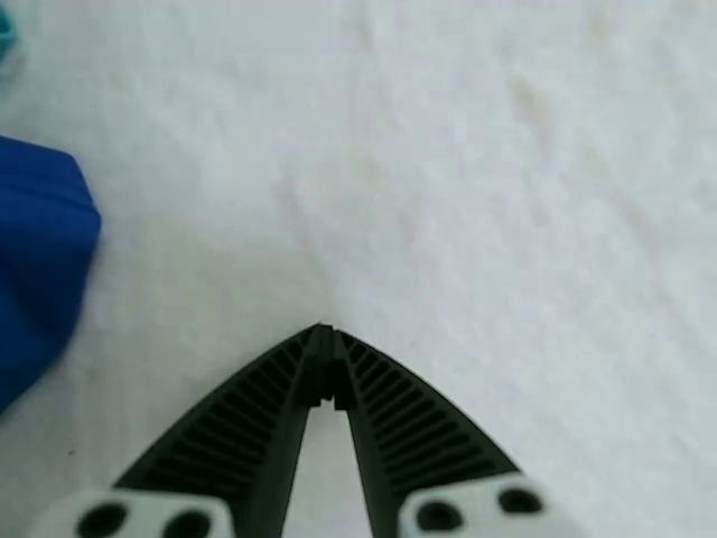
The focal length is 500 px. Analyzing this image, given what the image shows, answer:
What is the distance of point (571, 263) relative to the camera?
12.1cm

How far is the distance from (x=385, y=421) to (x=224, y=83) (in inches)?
3.32

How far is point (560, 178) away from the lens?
0.118m

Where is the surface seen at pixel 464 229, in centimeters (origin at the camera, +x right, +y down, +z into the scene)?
(2.5, -1.0, 12.1)

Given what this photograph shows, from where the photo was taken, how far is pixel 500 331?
4.89 inches

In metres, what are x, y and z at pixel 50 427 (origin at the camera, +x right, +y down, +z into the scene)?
(-0.081, 0.042, 0.134)

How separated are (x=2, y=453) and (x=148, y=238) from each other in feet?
0.240

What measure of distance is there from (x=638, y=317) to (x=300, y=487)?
94 millimetres

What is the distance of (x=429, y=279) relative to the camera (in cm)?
12.3

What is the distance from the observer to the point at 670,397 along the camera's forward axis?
12.4 centimetres

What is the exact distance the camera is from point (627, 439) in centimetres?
12.6

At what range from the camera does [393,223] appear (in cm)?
12.2

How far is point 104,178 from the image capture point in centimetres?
12.4

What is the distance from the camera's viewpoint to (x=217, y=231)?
0.124 metres

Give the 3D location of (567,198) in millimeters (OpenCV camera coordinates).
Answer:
(49, -16, 119)

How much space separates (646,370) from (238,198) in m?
0.108

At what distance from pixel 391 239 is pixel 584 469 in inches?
2.98

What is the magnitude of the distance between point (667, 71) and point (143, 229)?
0.127 metres
